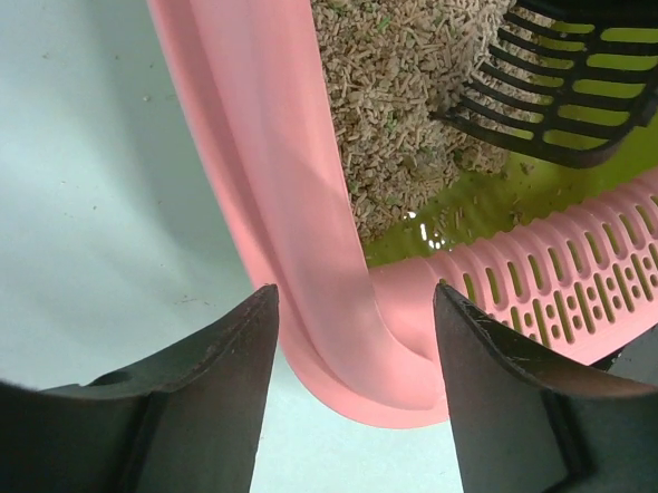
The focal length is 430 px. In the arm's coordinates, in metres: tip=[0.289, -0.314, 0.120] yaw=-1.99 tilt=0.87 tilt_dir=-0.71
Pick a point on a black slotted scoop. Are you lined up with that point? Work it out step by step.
Black slotted scoop: pixel (583, 104)
Going straight down, the gripper lands at: (356, 290)
Gap right in the image ≈ 0.128 m
Gap up in the image ≈ 0.080 m
Image right, in the arm's axes = (cos(yaw), sin(yaw)) = (cos(-1.99), sin(-1.99)) = (-0.407, -0.913)
Image up, in the arm's axes = (-sin(yaw), cos(yaw)) = (0.913, -0.407)
Move = gap right × image right + gap up × image up = 0.128 × (-0.407, -0.913) + 0.080 × (0.913, -0.407) = (0.021, -0.149) m
Target = tip + move = (0.289, -0.314) + (0.021, -0.149) = (0.310, -0.463) m
Distance to move = √(0.021² + (-0.149)²) = 0.150 m
Lined up (within 0.02 m)? 0.150 ≥ 0.02, so no
